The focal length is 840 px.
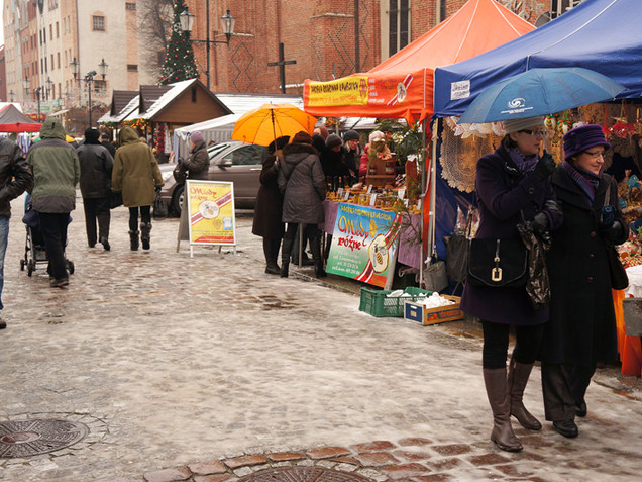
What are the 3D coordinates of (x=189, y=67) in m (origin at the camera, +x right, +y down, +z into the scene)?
(-6.87, -9.05, 43.62)

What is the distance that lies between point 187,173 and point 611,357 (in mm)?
12916

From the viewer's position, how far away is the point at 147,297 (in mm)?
9813

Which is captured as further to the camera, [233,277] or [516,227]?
[233,277]

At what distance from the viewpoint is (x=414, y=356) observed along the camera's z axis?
7.09 m

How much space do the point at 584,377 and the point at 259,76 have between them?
43.1 metres

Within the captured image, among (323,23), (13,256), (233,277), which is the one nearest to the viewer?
(233,277)

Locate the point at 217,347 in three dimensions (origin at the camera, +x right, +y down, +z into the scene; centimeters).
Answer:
(-91, 93, 734)

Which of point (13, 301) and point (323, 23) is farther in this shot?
point (323, 23)

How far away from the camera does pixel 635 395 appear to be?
600 cm

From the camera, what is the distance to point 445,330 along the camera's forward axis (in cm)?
814

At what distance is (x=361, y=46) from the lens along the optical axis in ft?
129

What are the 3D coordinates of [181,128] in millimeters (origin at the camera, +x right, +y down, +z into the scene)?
(-4386, -3515, 26247)

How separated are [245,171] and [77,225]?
426 cm

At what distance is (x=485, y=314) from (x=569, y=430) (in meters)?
0.93

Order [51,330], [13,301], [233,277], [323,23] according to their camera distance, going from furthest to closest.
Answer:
[323,23] > [233,277] > [13,301] > [51,330]

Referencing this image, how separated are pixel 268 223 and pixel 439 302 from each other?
12.2ft

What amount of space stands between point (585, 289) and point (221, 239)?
9.38 meters

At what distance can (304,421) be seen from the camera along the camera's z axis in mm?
5284

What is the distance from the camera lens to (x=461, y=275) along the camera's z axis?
341 inches

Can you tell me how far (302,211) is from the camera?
36.7 ft

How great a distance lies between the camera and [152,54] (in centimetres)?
7814

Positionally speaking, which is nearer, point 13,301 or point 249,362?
point 249,362
